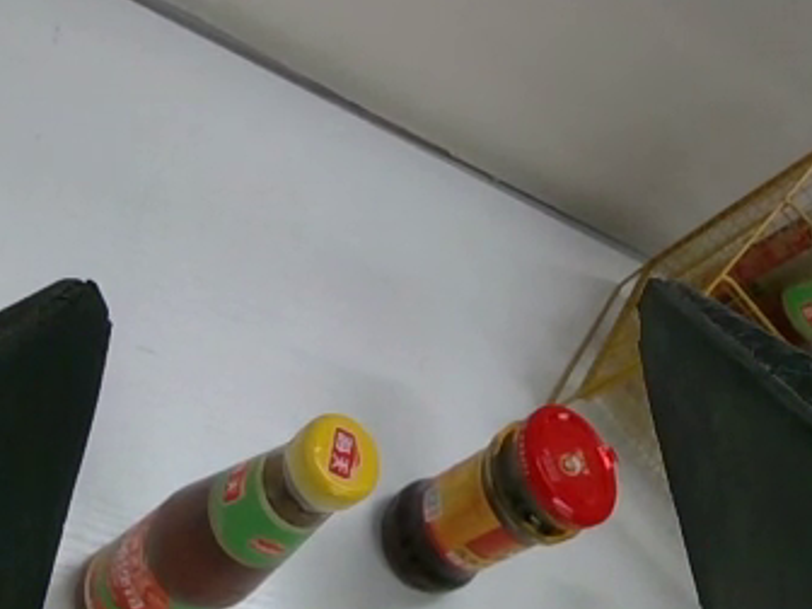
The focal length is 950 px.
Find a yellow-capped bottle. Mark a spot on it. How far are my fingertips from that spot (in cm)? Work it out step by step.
Where the fingertips would meet: pixel (370, 298), depth ≈ 14.9 cm
Yellow-capped bottle: pixel (204, 549), depth ≈ 36.4 cm
Ahead = object depth − fingertip depth = 36.4 − 14.9 = 21.5 cm
Right of the fingertips ≈ -7.3 cm
Down from the fingertips ≈ 12.1 cm
Distance = √(ahead² + right² + down²) = √(21.5² + (-7.3)² + 12.1²) = 25.7 cm
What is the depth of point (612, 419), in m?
0.753
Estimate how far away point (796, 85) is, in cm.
80.6
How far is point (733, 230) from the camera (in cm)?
75.1
